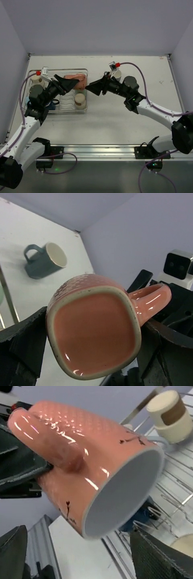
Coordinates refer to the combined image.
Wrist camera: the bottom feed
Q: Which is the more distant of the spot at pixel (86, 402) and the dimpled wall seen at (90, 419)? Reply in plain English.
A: I'd go with the spot at pixel (86, 402).
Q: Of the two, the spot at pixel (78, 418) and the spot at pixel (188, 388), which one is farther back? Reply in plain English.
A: My answer is the spot at pixel (188, 388).
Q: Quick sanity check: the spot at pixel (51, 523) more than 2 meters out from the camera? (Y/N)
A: N
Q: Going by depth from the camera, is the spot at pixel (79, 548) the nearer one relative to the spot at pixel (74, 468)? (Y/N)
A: N
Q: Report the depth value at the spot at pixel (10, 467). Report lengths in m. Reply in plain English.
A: 0.188 meters.
